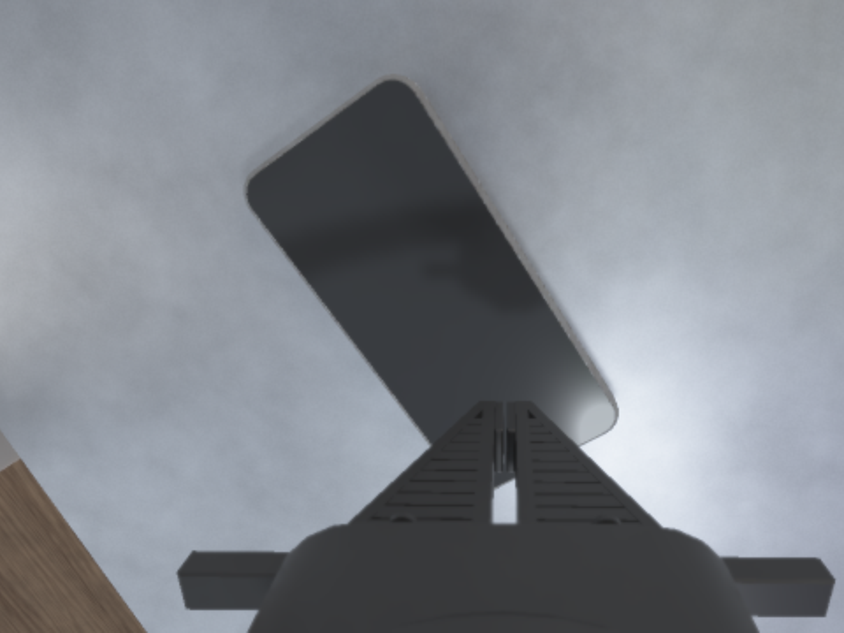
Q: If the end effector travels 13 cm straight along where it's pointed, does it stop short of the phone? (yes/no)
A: no
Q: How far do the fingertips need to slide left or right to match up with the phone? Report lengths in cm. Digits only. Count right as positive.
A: -3.1
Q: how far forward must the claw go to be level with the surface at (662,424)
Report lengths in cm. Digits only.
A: 6.3
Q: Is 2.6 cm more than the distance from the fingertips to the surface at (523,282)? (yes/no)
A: no
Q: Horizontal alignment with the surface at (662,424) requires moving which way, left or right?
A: right
